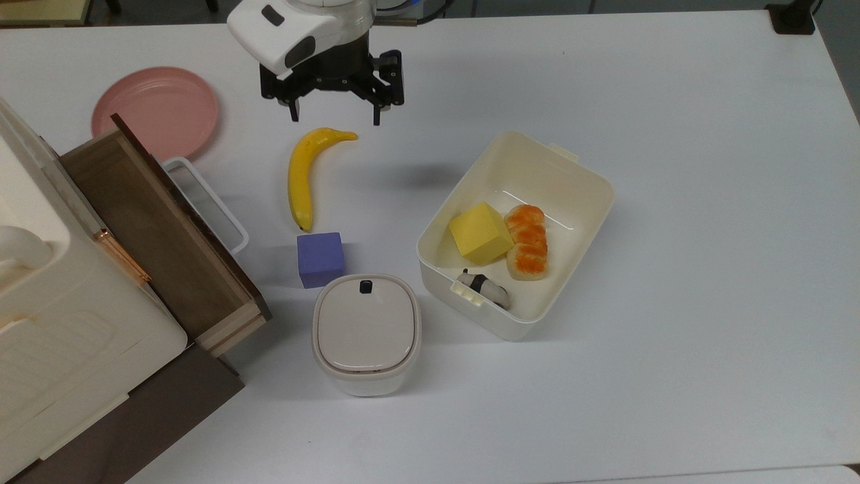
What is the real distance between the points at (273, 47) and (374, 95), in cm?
17.0
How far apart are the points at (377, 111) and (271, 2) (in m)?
0.198
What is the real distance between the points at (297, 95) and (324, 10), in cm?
15.9
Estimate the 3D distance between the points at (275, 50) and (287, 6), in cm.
3.8
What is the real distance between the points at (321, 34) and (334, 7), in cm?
2.6
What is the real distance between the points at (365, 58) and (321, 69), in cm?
4.8
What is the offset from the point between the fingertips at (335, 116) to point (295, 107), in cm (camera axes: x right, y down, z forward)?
-4.1, -0.5, -2.4
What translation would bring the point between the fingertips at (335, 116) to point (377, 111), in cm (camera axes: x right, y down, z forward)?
5.1, 0.0, -2.6
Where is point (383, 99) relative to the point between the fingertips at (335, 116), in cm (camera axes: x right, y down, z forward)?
5.9, -1.1, -4.0
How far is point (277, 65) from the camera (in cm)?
49.0
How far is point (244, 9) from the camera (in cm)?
49.3
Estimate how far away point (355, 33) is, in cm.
52.1
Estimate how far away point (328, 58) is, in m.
0.547
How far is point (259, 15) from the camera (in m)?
0.491
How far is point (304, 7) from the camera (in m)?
0.483
